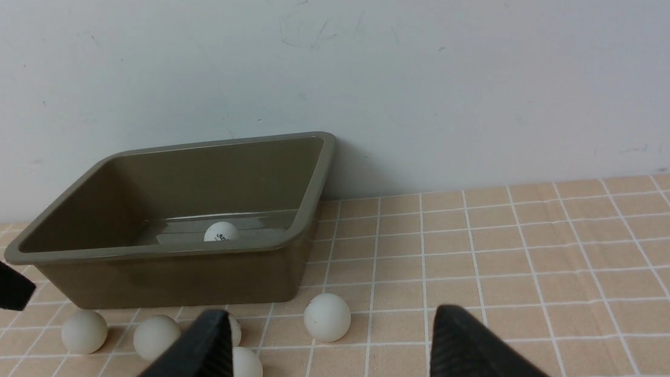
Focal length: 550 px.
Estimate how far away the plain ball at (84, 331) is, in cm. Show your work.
Actual size: about 4.0 cm
Edge pixels: (84, 310), (84, 354)
Apparent size = 354 - 310 = 44 px
Depth = focal length * actual size / apparent size = 550 * 4.0 / 44 = 50.0 cm
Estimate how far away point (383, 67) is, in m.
0.584
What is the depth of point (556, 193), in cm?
59.5
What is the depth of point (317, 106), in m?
0.623
